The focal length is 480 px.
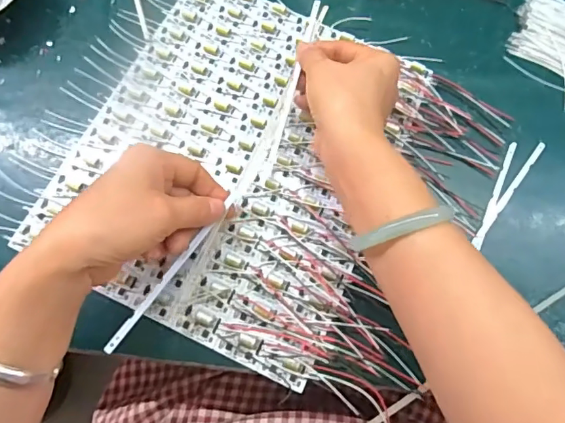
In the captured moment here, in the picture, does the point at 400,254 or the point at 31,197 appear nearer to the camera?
the point at 400,254

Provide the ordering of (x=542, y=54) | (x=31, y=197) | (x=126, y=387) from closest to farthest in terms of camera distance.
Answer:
1. (x=31, y=197)
2. (x=542, y=54)
3. (x=126, y=387)

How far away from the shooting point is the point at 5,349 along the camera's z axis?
284 millimetres

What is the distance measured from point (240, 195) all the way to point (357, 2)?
0.736 ft

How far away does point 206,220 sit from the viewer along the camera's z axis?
13.46 inches

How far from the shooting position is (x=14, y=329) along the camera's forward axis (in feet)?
0.93

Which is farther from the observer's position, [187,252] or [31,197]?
[31,197]

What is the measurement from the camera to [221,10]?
43.2 centimetres

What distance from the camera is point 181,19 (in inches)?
16.82

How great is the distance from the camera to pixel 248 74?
0.42 m

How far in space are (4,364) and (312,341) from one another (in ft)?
0.62

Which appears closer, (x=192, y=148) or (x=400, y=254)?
(x=400, y=254)

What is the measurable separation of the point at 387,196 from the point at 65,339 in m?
0.21

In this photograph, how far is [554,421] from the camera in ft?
0.81

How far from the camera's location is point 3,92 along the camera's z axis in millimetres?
411

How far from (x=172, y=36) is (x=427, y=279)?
0.30 m

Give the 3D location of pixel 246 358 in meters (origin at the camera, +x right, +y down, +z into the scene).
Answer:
(-0.025, 0.103, 0.362)

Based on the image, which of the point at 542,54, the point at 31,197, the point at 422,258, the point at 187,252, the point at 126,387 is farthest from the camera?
the point at 126,387

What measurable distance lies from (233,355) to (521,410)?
0.19 meters

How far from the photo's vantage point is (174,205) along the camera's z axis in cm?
30.8

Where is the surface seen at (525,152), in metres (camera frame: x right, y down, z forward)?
(0.211, -0.052, 0.405)

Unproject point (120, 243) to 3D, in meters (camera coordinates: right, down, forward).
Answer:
(-0.094, 0.018, 0.291)
